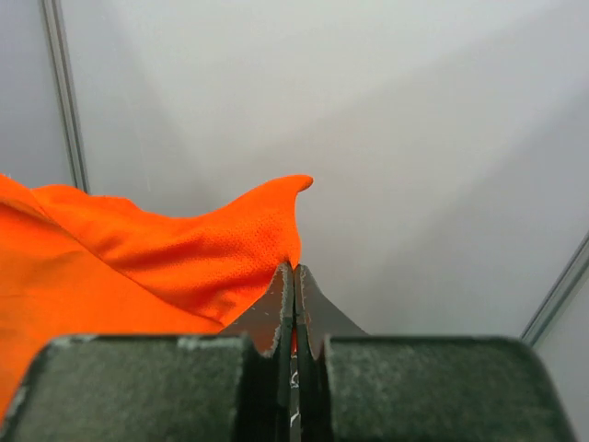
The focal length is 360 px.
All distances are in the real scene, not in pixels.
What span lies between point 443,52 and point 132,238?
0.60 meters

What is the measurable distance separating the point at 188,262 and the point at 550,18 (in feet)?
2.13

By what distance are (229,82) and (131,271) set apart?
2.063 ft

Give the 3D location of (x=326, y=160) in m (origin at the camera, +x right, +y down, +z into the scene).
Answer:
(0.059, -0.135, 0.757)

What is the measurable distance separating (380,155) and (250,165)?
293mm

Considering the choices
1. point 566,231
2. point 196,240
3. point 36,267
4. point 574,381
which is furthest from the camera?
point 574,381

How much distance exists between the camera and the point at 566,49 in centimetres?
54.6

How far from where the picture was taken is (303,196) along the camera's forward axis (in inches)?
32.07

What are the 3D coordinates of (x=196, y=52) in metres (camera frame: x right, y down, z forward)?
(-0.213, -0.362, 0.748)

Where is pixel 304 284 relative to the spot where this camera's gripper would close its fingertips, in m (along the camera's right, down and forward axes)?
(0.004, 0.000, -0.031)

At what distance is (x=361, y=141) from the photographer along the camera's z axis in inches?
28.06

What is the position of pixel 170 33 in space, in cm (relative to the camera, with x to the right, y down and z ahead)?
(-26.8, -40.1, 74.9)

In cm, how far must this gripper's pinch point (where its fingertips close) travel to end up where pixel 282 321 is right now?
6.1

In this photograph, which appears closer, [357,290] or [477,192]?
[477,192]

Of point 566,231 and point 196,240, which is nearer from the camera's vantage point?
point 196,240

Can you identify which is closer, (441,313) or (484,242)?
(484,242)

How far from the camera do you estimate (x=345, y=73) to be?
667 mm

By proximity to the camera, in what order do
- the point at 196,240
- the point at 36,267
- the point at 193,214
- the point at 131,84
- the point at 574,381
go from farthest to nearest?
1. the point at 193,214
2. the point at 131,84
3. the point at 574,381
4. the point at 36,267
5. the point at 196,240

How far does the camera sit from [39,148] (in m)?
0.89

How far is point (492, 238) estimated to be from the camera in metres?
0.71

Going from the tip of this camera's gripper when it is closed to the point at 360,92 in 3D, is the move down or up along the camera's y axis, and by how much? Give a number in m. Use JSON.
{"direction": "up", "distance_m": 0.267}

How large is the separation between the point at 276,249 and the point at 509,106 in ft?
1.99

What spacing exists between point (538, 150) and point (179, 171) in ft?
2.52

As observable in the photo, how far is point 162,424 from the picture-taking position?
29 mm

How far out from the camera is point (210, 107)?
79.4 cm

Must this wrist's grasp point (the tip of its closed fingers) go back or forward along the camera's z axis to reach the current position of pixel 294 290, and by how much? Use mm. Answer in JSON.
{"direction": "back", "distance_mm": 34}

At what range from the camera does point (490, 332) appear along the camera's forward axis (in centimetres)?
80.4
